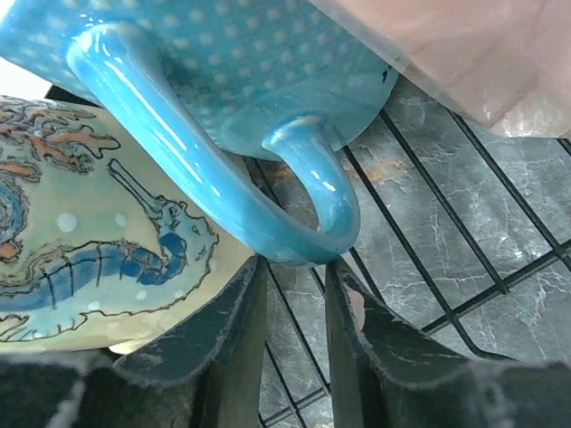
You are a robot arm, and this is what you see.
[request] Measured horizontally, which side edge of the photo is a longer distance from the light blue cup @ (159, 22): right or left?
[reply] right
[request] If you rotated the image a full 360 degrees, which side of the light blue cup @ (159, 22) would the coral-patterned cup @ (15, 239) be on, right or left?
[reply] left
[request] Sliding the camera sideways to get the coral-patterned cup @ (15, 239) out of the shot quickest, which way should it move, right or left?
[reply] right
